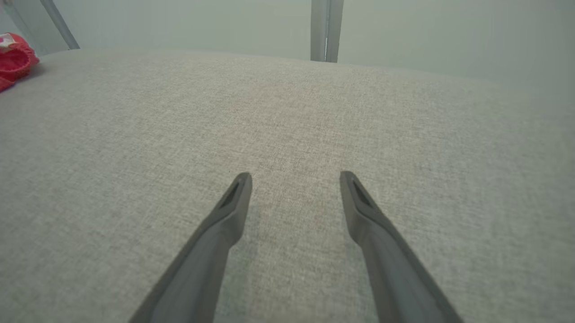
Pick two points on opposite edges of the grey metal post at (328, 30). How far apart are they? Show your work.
Physical size ≈ 6.5 cm
Endpoints: (310, 30), (340, 31)
Size in the image = sqrt((340 - 310)^2 + (31 - 30)^2) = 30 px
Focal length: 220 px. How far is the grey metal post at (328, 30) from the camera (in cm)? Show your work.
Distance = focal length * physical size / size in the image = 220 * 6.5 / 30 = 47.7 cm
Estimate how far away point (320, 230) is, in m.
0.103
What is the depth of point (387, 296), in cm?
6.1
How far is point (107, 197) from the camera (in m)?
0.130
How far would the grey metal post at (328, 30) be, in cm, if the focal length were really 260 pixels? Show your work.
Distance = focal length * physical size / size in the image = 260 * 6.5 / 30 = 56.3 cm
